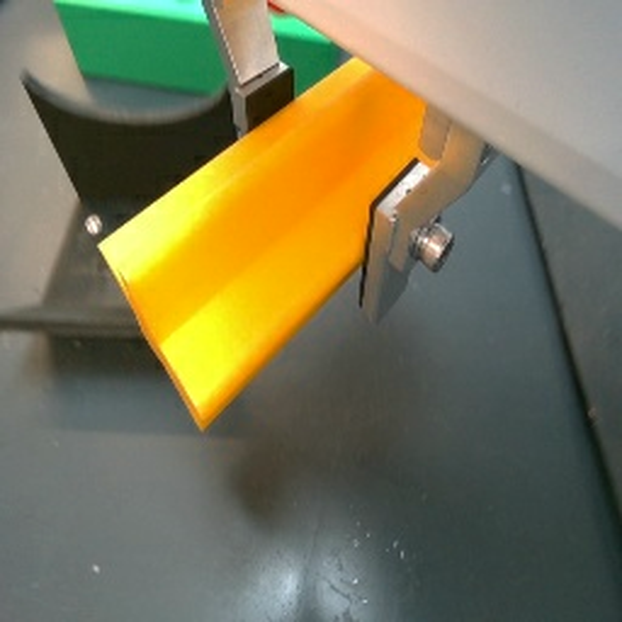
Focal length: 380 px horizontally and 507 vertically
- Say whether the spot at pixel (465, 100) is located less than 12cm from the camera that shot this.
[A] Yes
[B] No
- [A] Yes
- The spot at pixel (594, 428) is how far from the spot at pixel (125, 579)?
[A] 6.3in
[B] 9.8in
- [B] 9.8in
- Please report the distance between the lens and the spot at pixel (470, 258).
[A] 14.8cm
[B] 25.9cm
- [B] 25.9cm
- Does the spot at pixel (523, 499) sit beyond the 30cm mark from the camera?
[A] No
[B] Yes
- [A] No
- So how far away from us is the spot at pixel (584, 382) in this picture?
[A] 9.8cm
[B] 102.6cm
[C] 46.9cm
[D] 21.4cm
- [D] 21.4cm
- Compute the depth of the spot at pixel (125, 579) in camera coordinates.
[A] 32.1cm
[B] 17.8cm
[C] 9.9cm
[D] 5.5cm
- [B] 17.8cm
